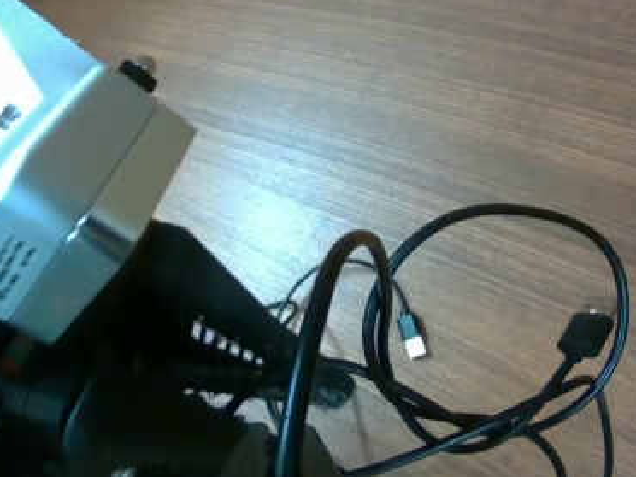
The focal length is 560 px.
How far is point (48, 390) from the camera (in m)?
0.130
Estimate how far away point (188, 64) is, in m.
0.566
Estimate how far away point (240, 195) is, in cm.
49.0
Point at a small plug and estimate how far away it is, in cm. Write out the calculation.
Position in the image: (412, 332)
Opposite edges: (406, 313), (420, 356)
Span in pixels = sqrt((420 - 406)^2 + (356 - 313)^2) = 45 px
Actual span: about 3.2 cm
Depth = focal length * actual span / span in pixels = 560 * 3.2 / 45 = 39.8 cm
